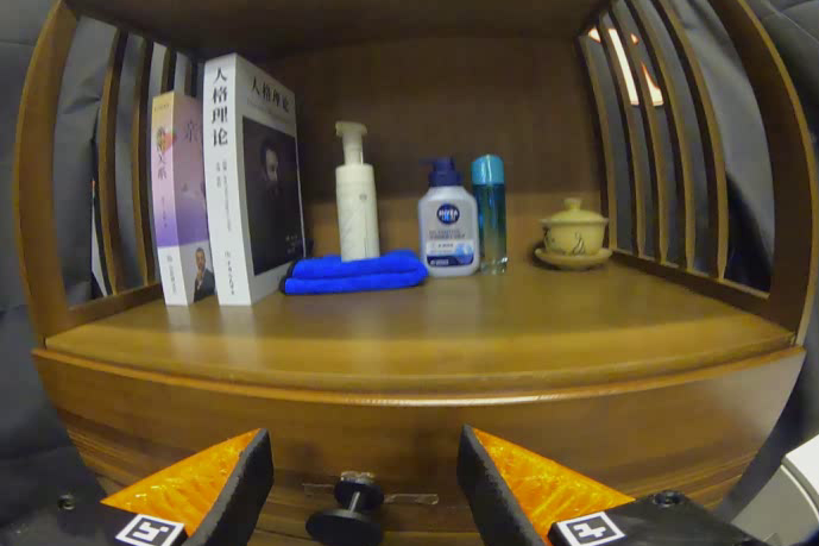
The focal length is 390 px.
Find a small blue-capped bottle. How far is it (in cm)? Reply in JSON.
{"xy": [485, 167], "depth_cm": 38.2}
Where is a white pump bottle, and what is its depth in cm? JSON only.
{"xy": [353, 173], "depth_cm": 40.5}
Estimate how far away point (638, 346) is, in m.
0.171
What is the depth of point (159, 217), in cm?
32.7
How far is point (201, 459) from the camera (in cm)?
11.4
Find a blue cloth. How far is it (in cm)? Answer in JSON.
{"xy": [395, 270], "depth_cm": 36.1}
